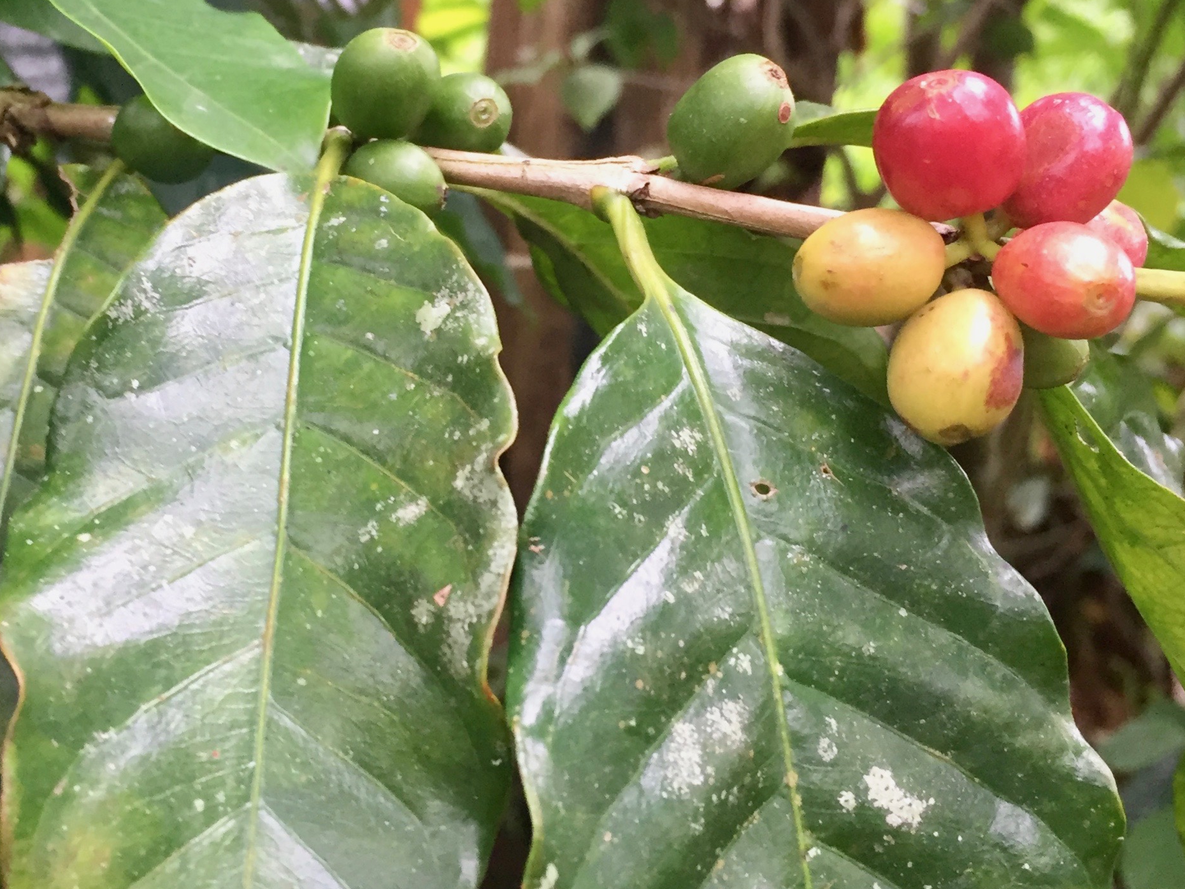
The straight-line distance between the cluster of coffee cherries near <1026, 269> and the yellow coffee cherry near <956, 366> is 0.01m.
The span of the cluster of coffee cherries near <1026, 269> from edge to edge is 0.03m.
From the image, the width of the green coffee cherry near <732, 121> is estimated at 0.01m.
